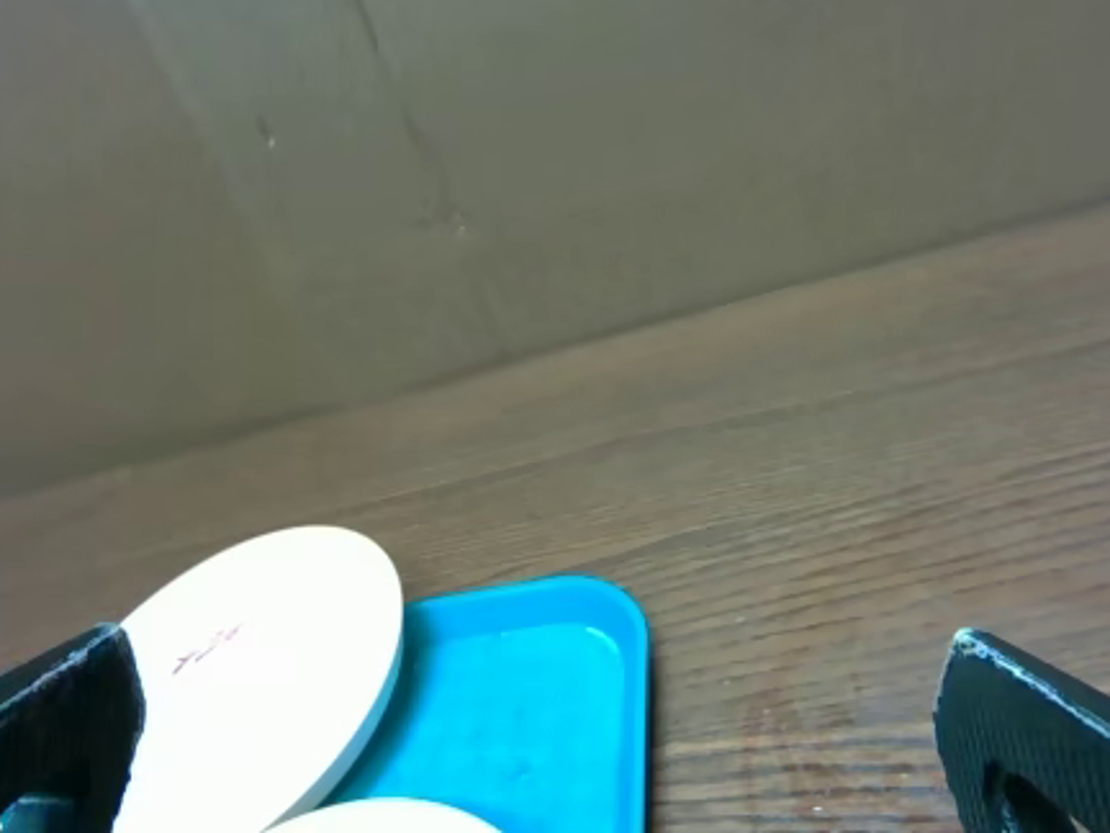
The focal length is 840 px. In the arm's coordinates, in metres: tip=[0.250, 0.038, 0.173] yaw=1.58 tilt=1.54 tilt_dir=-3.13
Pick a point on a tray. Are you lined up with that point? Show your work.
Tray: at (543, 677)
Where the gripper would land if lowered straight down: below the image
Gap right in the image ~ -0.064 m
Gap up in the image ~ 0.186 m
Image right, in the arm's axes = (cos(yaw), sin(yaw)) = (cos(1.58), sin(1.58)) = (-0.009, 1.000)
Image up, in the arm's axes = (-sin(yaw), cos(yaw)) = (-1.000, -0.009)
Move = gap right * image right + gap up * image up = -0.064 * (-0.009, 1.000) + 0.186 * (-1.000, -0.009) = (-0.185, -0.066) m
Goal = tip + move = (0.250, 0.038) + (-0.185, -0.066) = (0.065, -0.028) m
Length of the move = sqrt((-0.185)**2 + (-0.066)**2) = 0.196 m
Lined up (within 0.02 m)? 0.196 >= 0.02, so no
